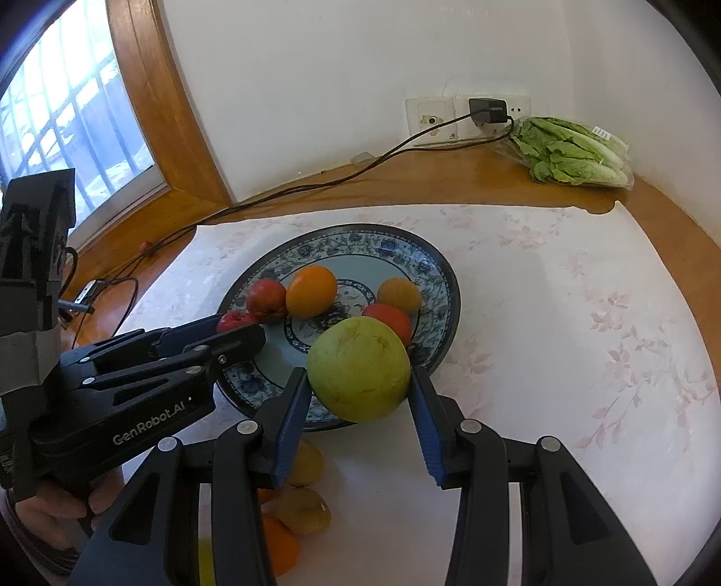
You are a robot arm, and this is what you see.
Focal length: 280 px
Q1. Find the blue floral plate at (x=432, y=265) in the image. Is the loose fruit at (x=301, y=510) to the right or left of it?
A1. left

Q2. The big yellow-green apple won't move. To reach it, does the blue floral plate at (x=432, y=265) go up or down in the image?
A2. down

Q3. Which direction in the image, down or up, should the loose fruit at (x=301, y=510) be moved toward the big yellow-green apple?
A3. up

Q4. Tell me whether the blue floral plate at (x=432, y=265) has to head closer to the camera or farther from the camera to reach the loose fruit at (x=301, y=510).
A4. closer

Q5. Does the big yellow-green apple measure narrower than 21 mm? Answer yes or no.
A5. no

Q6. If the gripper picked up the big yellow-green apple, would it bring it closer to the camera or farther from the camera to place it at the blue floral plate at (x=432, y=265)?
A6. farther

